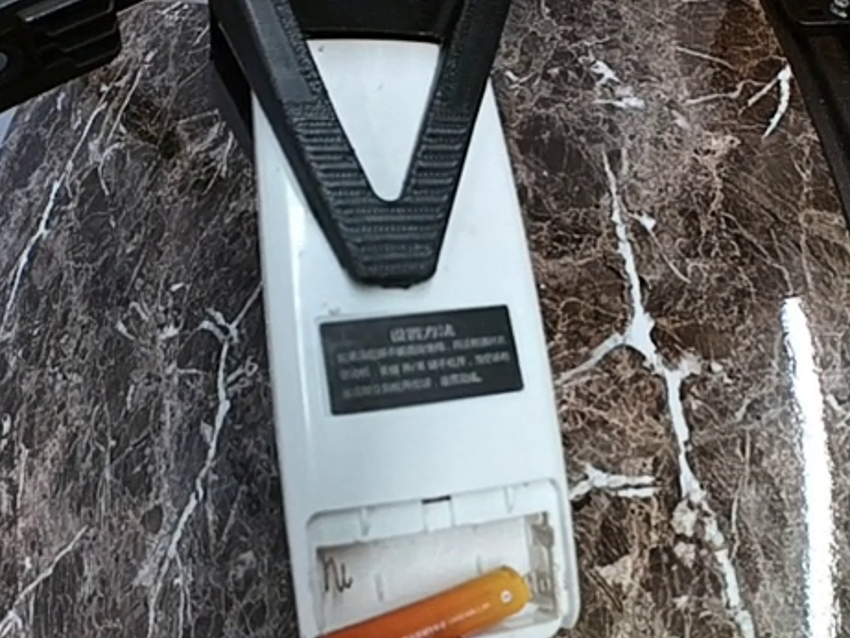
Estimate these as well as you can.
<question>real length of the black label located at (447, 354) (centimeters)? Round it. Answer in JSON.</question>
<answer>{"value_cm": 4}</answer>
<question>What depth does the camera see the black label located at (447, 354) at (centimeters)? Round it. Answer in JSON.</question>
<answer>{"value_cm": 11}</answer>
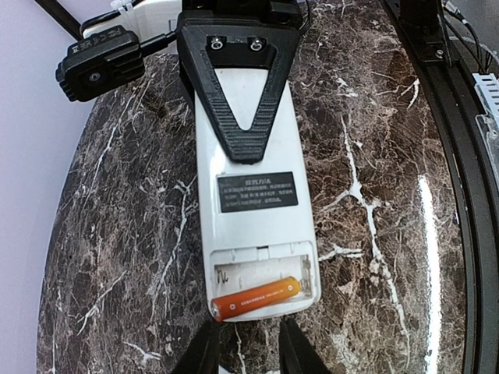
<question>What depth does the camera see the black label located at (262, 191) at (centimeters)? Round it. Answer in JSON.</question>
<answer>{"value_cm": 12}</answer>
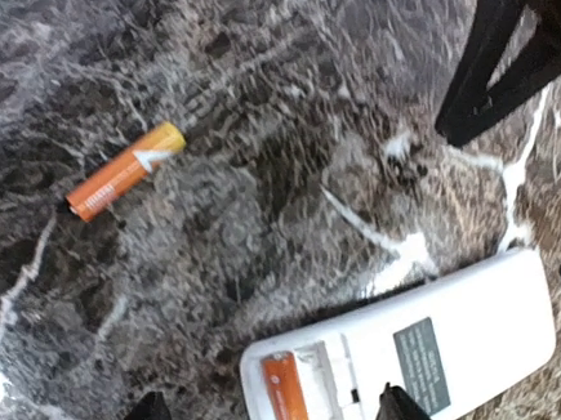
<question>What depth does the camera see the battery located at (163, 142) at (centimeters)? Round it. Answer in JSON.</question>
<answer>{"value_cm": 14}</answer>
